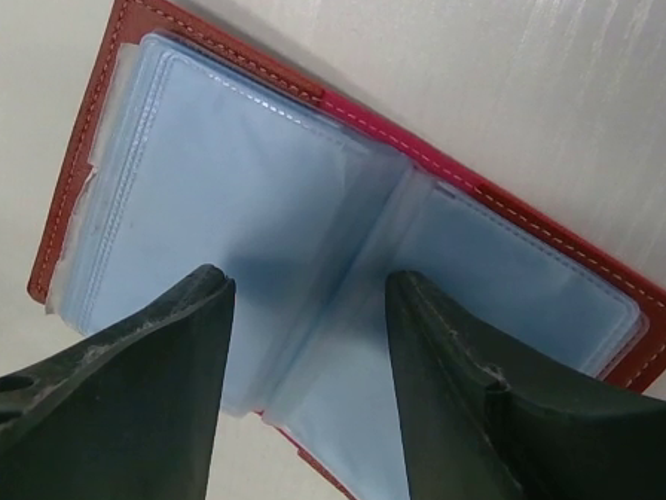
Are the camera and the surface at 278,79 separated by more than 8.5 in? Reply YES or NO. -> NO
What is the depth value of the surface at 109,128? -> Around 6.3 in
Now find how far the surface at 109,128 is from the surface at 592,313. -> Around 5.2 in
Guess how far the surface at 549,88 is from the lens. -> Around 5.0 in
